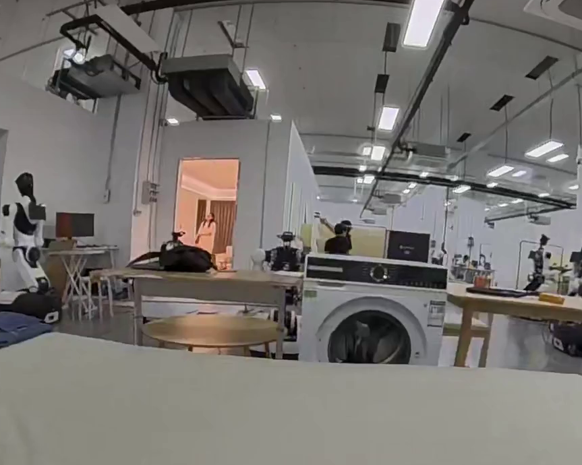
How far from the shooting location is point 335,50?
25.114 ft

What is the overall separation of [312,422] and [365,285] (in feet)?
3.034

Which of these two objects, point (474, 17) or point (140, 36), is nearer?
point (140, 36)

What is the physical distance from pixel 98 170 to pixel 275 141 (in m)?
3.069

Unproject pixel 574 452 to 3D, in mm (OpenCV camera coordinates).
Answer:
(483, 346, 449)

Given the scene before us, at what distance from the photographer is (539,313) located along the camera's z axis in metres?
1.397

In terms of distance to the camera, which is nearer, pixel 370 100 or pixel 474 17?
pixel 474 17

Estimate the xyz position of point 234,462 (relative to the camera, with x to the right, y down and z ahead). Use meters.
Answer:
(-0.083, 0.304, 0.447)

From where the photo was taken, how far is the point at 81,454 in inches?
16.48

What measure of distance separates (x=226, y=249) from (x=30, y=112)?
13.380 feet

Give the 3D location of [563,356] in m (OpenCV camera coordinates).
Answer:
(3.079, 1.244, 3.425)

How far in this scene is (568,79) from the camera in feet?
16.808

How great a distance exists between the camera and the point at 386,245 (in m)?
7.810

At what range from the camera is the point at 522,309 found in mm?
1408

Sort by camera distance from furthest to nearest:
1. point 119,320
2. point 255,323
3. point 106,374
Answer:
1. point 119,320
2. point 255,323
3. point 106,374

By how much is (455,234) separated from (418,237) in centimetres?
83.7

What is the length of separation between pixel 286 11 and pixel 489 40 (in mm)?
3738

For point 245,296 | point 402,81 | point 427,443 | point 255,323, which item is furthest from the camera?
point 402,81

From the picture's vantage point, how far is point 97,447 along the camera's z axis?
0.446 meters

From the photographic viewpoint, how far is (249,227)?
6.638 m

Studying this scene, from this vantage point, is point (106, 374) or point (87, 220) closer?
point (106, 374)

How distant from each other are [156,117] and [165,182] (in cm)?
119.8

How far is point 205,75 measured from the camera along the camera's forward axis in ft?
17.645
